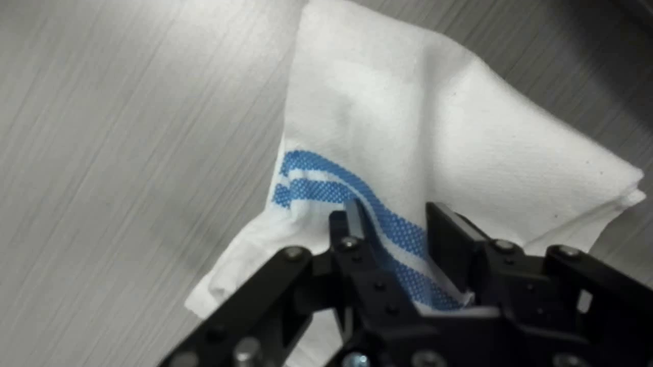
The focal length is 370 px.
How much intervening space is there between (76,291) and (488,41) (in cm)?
24.1

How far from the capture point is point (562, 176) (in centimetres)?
15.5

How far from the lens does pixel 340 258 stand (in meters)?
0.119

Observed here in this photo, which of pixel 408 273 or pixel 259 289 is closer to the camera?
pixel 259 289

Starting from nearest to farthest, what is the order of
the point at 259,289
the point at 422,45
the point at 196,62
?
the point at 259,289 → the point at 422,45 → the point at 196,62

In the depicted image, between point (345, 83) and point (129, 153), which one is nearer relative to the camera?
point (345, 83)

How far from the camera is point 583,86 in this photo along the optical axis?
0.160 metres

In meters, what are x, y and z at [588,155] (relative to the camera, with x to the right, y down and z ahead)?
(0.106, -0.012, 0.152)

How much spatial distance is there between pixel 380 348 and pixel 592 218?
5.23 inches

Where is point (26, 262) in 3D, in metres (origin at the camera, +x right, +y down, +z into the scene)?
(-0.163, 0.042, 0.203)

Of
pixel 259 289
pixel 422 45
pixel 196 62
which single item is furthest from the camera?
pixel 196 62

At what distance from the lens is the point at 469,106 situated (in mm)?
159

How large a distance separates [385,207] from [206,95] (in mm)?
99

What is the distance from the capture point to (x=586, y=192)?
15.5 centimetres

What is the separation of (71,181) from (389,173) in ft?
0.530

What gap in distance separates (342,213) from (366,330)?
0.075 metres

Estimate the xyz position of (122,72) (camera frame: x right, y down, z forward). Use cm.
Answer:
(-9.9, -5.4, 18.0)

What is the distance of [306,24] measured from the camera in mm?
159

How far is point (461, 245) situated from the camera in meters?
0.140

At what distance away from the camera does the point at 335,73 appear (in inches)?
6.21

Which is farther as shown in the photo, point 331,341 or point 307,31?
point 331,341

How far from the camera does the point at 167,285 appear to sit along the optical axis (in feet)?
0.646

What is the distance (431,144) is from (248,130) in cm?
8.5
